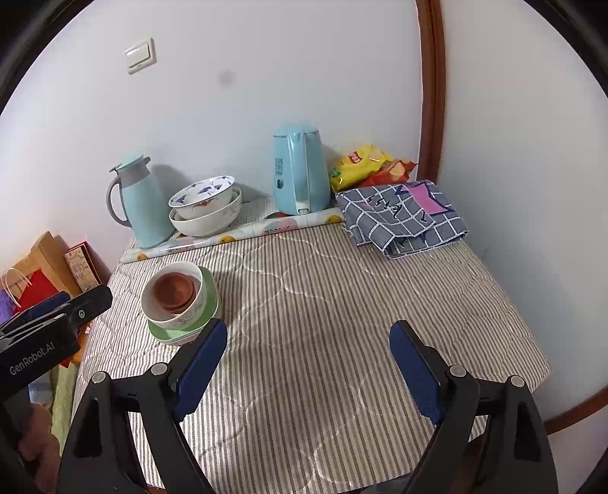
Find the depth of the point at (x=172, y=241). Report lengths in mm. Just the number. 523
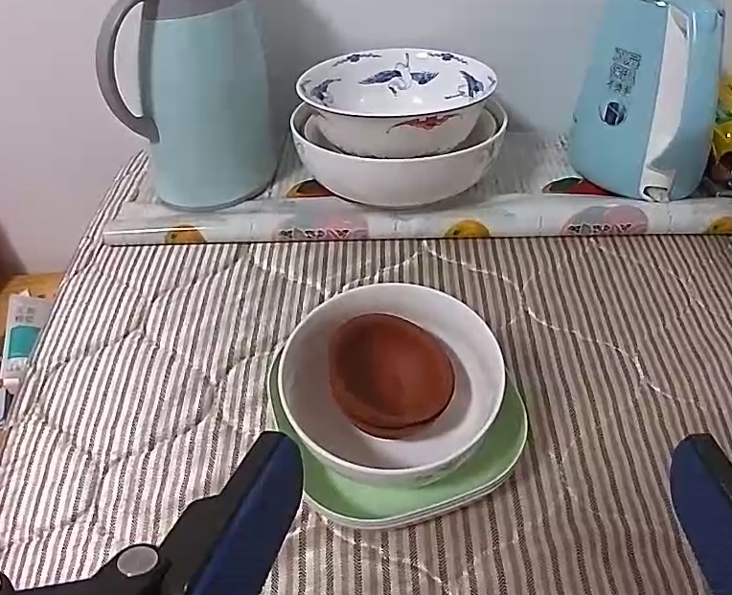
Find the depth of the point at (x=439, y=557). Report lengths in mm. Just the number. 307
